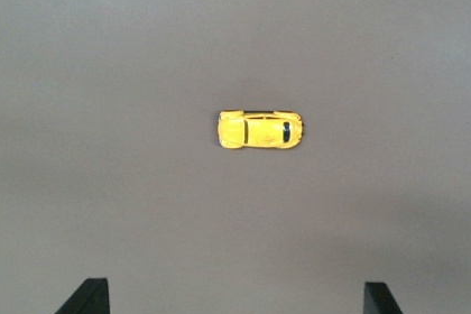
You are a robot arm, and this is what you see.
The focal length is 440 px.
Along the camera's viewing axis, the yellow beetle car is 536 millimetres out.
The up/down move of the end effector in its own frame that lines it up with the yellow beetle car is 22 millimetres up.
